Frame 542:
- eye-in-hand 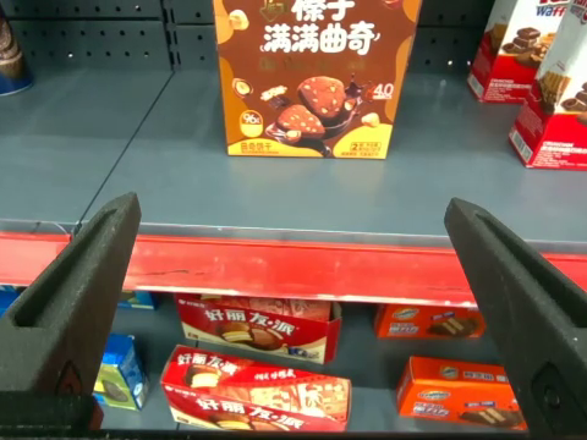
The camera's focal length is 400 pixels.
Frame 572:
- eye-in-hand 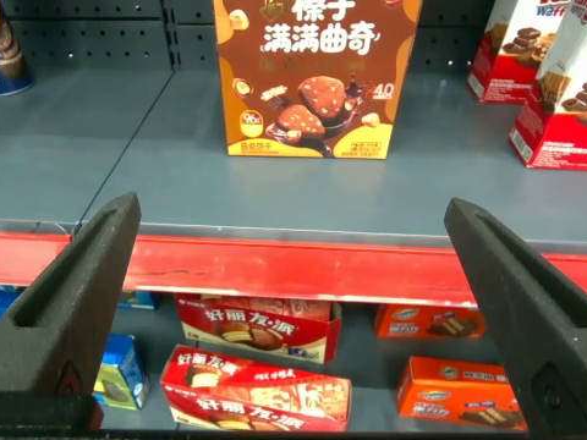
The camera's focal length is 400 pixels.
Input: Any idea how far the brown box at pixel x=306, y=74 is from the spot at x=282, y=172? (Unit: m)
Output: 0.080 m
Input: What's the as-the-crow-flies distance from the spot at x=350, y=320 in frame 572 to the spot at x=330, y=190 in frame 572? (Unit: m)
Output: 0.472 m
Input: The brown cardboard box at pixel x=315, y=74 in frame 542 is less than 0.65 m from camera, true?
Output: yes
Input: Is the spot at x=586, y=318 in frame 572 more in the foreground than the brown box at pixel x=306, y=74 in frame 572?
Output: yes
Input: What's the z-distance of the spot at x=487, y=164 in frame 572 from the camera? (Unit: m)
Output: 0.349 m
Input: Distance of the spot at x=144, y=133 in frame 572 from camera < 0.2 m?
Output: no
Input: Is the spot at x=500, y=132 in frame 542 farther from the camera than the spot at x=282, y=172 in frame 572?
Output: yes
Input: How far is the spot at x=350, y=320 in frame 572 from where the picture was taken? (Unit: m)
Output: 0.732 m
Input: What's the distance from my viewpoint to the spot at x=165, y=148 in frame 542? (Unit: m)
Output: 0.359 m
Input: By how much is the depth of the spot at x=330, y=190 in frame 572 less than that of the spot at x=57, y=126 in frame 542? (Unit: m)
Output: 0.073 m
